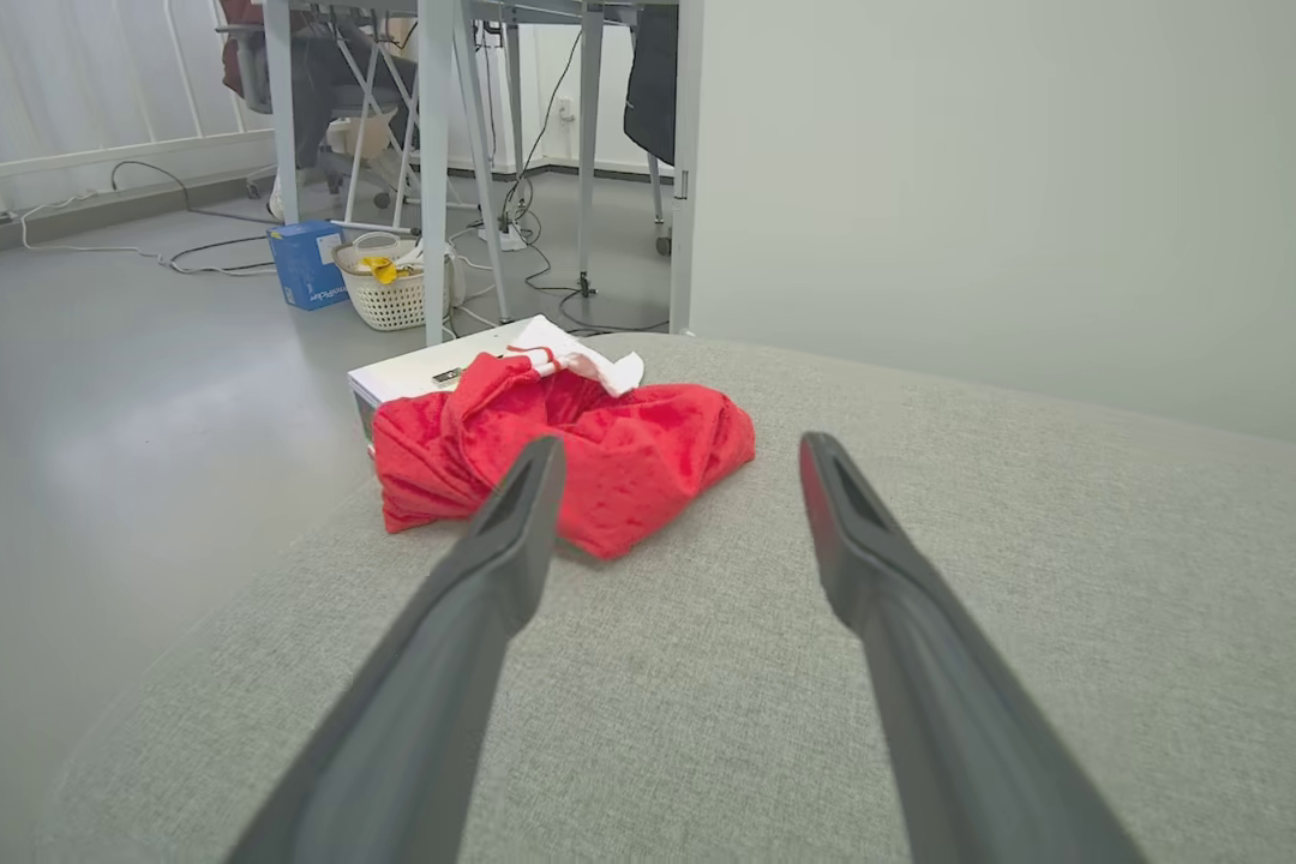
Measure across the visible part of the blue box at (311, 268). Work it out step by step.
Actual size ≈ 19.6 cm
Endpoints: (302, 222), (319, 308)
Apparent size = √((319 - 302)² + (308 - 222)²) = 88 px
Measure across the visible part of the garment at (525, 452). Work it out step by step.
Actual size ≈ 17.0 cm
Endpoints: (373, 433), (722, 477)
Apparent size = √((722 - 373)² + (477 - 433)²) = 352 px
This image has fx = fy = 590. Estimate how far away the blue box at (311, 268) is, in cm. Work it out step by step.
Distance from the camera = focal length × actual size / apparent size = 590 × 19.6 / 88 = 131.4 cm
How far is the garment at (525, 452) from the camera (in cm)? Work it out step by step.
Distance from the camera = focal length × actual size / apparent size = 590 × 17.0 / 352 = 28.5 cm
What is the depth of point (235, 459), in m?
0.915
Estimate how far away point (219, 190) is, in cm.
225.3
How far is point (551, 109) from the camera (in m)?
2.699
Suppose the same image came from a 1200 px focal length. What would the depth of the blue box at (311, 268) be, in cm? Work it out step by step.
Distance from the camera = focal length × actual size / apparent size = 1200 × 19.6 / 88 = 267.3 cm
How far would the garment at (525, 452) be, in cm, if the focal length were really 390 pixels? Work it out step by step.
Distance from the camera = focal length × actual size / apparent size = 390 × 17.0 / 352 = 18.8 cm
